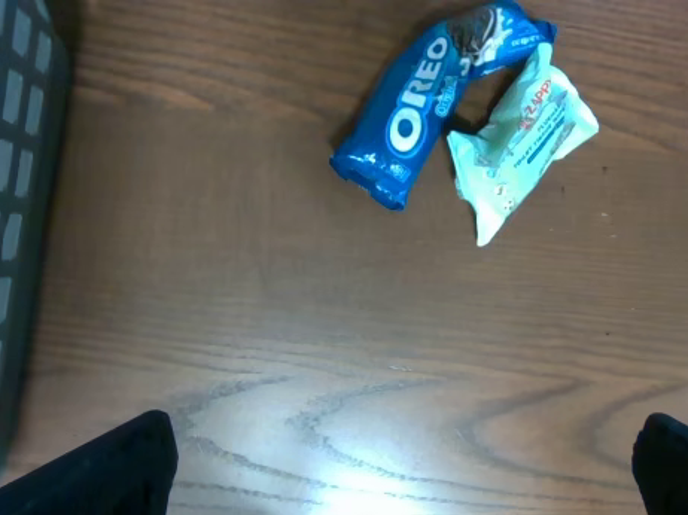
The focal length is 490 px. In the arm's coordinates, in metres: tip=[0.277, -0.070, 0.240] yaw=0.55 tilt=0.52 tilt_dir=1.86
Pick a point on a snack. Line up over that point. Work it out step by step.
Snack: pixel (542, 121)
Where the gripper would land: (348, 329)
Offset right in the image ~ 0.124 m
Offset up in the image ~ 0.142 m
Image right, in the arm's axes = (cos(yaw), sin(yaw)) = (cos(0.55), sin(0.55)) = (0.853, 0.523)
Image up, in the arm's axes = (-sin(yaw), cos(yaw)) = (-0.523, 0.853)
Move = offset right * image right + offset up * image up = 0.124 * (0.853, 0.523) + 0.142 * (-0.523, 0.853) = (0.032, 0.186) m
New position = tip + move = (0.277, -0.070) + (0.032, 0.186) = (0.309, 0.116) m
Distance to move = sqrt(0.032**2 + 0.186**2) = 0.189 m
Lined up before moving (within 0.02 m)? 0.189 >= 0.02, so no
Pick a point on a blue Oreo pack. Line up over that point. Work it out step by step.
Blue Oreo pack: pixel (486, 39)
Where the gripper would land: (348, 329)
Offset right in the image ~ 0.084 m
Offset up in the image ~ 0.195 m
Image right, in the arm's axes = (cos(yaw), sin(yaw)) = (cos(0.55), sin(0.55)) = (0.853, 0.523)
Image up, in the arm's axes = (-sin(yaw), cos(yaw)) = (-0.523, 0.853)
Move = offset right * image right + offset up * image up = 0.084 * (0.853, 0.523) + 0.195 * (-0.523, 0.853) = (-0.030, 0.210) m
New position = tip + move = (0.277, -0.070) + (-0.030, 0.210) = (0.247, 0.140) m
Distance to move = sqrt((-0.030)**2 + 0.210**2) = 0.212 m
Lined up before moving (within 0.02 m)? 0.212 >= 0.02, so no
